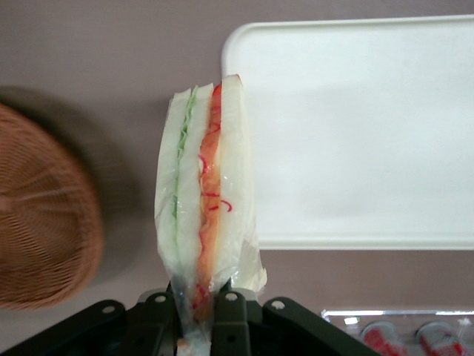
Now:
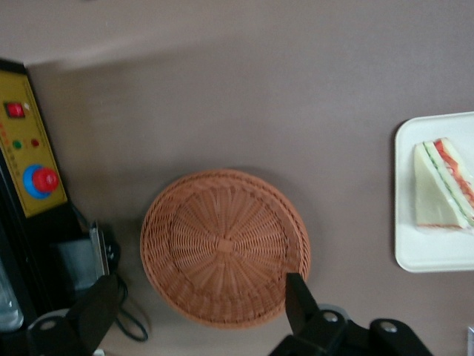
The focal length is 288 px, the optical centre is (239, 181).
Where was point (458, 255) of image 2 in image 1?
[315, 231]
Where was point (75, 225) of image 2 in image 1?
out of view
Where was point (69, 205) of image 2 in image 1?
out of view
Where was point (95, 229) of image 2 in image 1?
out of view
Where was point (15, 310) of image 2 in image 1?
out of view
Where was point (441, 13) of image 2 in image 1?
out of view
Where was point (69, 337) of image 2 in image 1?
on the gripper
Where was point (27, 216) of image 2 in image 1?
out of view
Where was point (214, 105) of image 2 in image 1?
out of view
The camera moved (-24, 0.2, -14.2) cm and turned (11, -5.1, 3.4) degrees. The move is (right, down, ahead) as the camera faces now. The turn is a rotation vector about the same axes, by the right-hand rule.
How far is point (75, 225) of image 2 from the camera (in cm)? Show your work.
In image 1: out of view, so can't triangulate
Depth by eye ≈ 55.7 cm
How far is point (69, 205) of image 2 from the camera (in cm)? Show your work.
In image 1: out of view, so can't triangulate
Depth by eye ≈ 54.9 cm
